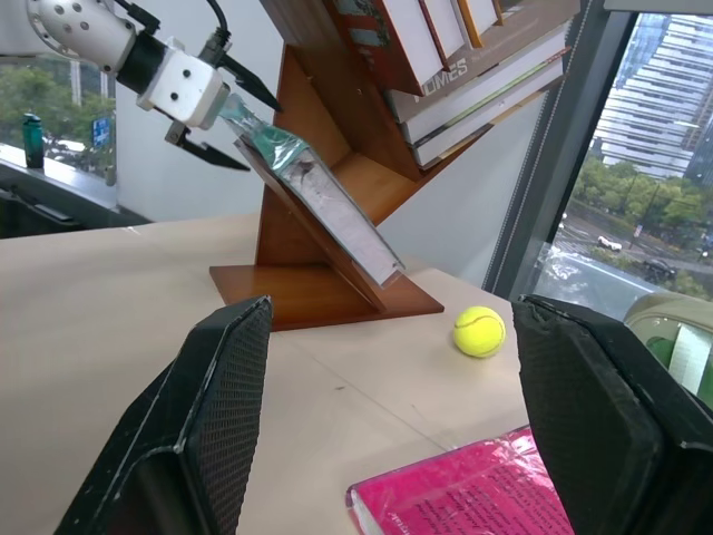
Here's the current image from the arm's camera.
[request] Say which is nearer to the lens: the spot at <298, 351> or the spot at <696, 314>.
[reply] The spot at <696, 314>.
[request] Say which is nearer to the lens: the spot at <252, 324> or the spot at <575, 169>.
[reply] The spot at <252, 324>.
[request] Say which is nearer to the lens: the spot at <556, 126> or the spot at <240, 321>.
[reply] The spot at <240, 321>.
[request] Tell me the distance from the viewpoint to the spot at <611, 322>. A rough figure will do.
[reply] 8 centimetres.
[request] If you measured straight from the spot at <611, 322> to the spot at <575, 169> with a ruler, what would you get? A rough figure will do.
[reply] 87 centimetres.
